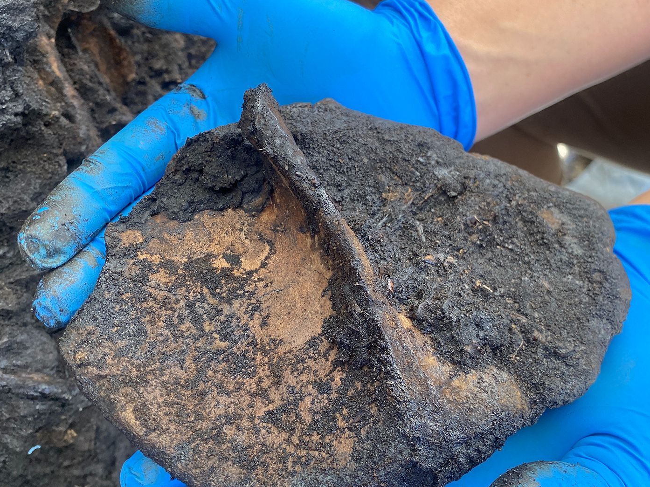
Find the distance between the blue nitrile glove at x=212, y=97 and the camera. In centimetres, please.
approximately 31.9 centimetres

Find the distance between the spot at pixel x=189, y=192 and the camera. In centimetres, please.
approximately 27.1 centimetres

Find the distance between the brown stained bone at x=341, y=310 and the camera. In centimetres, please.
approximately 24.3 centimetres

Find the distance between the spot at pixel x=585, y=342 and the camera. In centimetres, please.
approximately 25.5 centimetres

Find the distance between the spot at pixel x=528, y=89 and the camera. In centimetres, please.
approximately 34.8 centimetres

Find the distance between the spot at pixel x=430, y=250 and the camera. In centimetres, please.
approximately 25.8 centimetres

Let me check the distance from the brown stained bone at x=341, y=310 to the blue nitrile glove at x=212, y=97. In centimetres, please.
approximately 12.9 centimetres

